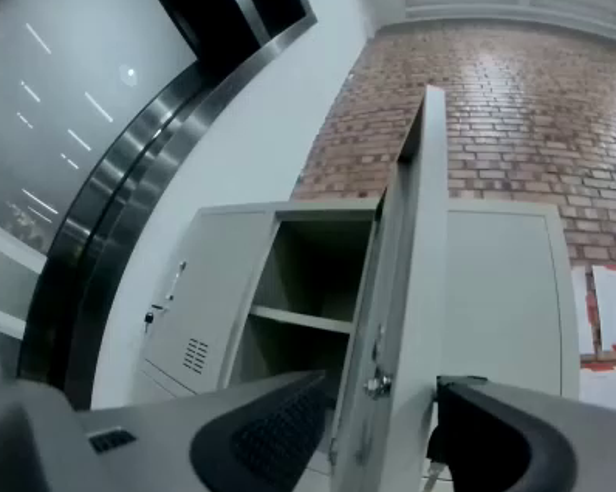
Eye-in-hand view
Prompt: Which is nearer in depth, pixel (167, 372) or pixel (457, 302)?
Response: pixel (457, 302)

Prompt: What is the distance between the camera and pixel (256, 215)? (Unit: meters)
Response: approximately 0.578 m

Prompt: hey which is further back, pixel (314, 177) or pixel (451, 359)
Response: pixel (314, 177)

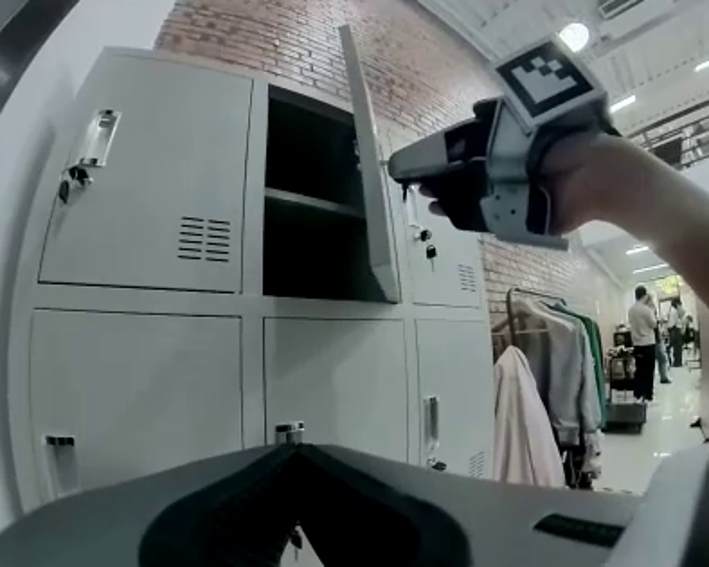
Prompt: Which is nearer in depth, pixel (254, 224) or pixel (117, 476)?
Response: pixel (117, 476)

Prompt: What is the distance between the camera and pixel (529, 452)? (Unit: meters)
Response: approximately 0.921 m

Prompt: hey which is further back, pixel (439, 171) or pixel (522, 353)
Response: pixel (522, 353)

